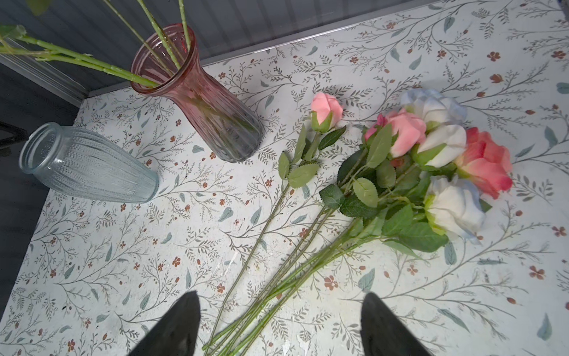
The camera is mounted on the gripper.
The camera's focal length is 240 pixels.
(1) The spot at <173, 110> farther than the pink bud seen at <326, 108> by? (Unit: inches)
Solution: 7.0
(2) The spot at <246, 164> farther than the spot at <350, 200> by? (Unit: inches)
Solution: 4.1
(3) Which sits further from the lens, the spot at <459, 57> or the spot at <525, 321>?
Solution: spot at <459, 57>
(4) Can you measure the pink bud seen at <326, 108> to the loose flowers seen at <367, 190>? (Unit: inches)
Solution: 5.7
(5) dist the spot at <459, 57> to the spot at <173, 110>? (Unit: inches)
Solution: 23.1
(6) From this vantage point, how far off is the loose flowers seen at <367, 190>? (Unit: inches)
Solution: 12.9
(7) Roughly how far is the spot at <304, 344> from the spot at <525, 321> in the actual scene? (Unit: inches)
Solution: 10.1
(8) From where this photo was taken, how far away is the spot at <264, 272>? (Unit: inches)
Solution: 15.0
